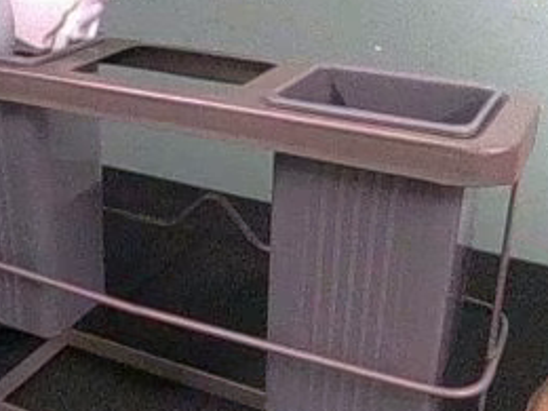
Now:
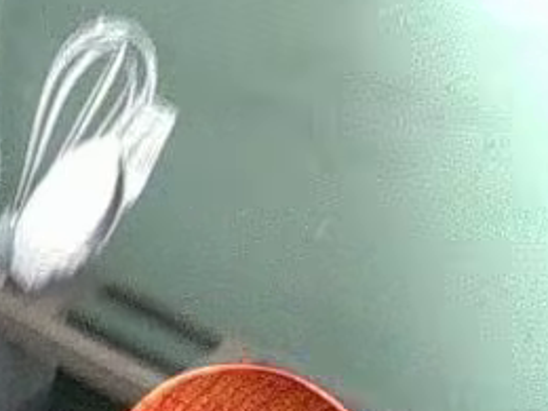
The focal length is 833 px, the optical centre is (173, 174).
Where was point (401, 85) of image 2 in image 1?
out of view
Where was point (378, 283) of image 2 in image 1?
hidden
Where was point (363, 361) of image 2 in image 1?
hidden
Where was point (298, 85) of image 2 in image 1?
out of view
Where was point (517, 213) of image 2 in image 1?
out of view
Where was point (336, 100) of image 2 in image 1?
out of view
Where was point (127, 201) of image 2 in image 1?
out of view
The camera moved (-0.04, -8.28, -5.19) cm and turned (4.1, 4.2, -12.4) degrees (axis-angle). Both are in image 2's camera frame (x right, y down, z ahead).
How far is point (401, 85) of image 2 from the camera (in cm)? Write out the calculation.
Match in image 1: out of view, so can't triangulate
Depth by eye ~ 80.8 cm
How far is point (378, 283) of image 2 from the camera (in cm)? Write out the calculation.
Match in image 1: hidden, so can't triangulate
Depth by eye ~ 86.4 cm
